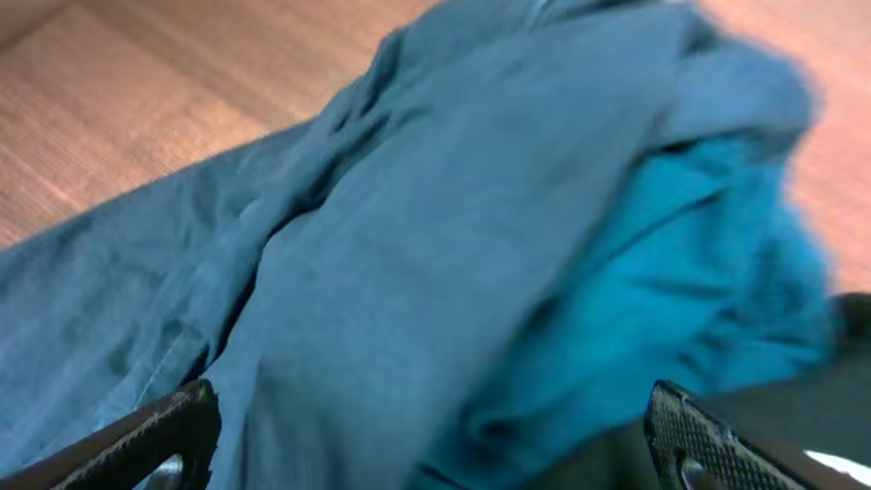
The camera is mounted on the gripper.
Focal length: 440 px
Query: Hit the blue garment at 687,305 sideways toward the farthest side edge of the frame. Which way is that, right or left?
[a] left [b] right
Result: [a]
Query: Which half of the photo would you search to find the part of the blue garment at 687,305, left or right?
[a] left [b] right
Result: [b]
